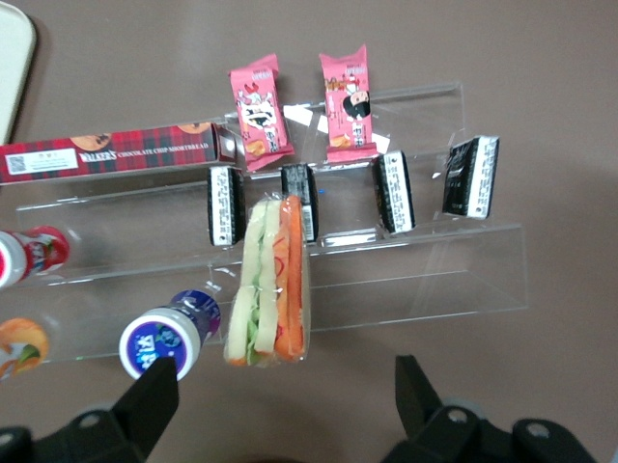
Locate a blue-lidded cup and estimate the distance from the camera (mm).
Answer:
(159,340), 268 mm

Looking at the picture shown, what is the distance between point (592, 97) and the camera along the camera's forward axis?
1.509 feet

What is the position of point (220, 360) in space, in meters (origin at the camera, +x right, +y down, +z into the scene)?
(-0.127, 0.177, 0.511)

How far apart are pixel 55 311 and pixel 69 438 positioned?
1.706 feet

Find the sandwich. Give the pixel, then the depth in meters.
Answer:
(271,284), 0.277 meters

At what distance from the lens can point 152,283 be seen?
0.503m

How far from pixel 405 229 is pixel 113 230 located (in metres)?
0.386

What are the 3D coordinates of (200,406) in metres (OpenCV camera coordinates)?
(-0.158, 0.245, 0.518)

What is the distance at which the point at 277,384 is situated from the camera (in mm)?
511

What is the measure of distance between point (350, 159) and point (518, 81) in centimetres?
24.1

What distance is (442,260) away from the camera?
49.1 cm

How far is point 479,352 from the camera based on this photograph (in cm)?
49.7

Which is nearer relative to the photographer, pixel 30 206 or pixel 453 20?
pixel 453 20

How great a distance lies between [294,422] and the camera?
51.6cm

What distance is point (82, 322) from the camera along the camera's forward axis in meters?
0.513

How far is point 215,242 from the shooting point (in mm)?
354

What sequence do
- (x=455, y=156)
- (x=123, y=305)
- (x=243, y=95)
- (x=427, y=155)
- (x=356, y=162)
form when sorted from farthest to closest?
(x=123, y=305) → (x=427, y=155) → (x=356, y=162) → (x=243, y=95) → (x=455, y=156)

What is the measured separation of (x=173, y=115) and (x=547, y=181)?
490 millimetres

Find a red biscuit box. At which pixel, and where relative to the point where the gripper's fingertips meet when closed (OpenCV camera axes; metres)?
[106, 154], offset (-0.202, -0.133, 0.224)
